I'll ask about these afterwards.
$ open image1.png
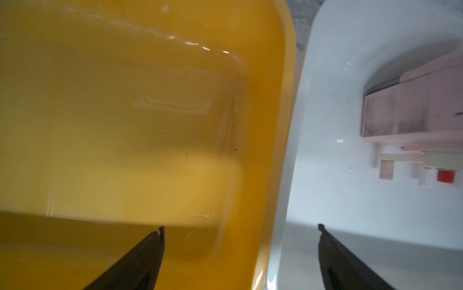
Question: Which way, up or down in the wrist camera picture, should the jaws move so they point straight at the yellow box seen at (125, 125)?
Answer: up

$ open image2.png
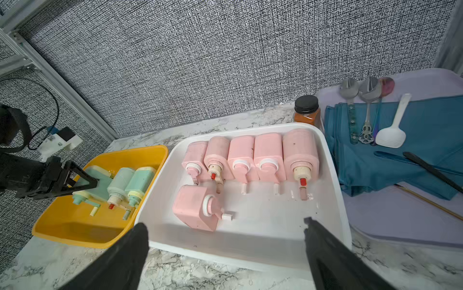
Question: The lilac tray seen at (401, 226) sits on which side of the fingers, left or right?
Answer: right

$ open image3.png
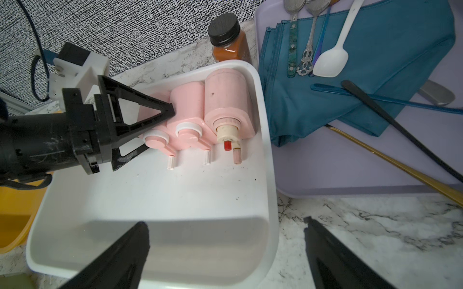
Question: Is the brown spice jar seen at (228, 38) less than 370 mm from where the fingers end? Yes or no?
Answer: yes

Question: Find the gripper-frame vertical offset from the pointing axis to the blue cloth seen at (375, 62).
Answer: up: 78 mm

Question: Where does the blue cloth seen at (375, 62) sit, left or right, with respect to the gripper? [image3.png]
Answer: right

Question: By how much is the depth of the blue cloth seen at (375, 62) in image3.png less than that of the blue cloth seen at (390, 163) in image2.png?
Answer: 60 mm

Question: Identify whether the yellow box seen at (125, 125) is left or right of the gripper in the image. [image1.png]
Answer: left

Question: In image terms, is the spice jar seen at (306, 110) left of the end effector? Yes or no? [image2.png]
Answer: no

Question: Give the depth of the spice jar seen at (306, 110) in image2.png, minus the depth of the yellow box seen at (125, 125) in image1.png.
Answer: 167 mm

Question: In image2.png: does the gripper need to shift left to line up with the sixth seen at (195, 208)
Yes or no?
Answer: yes

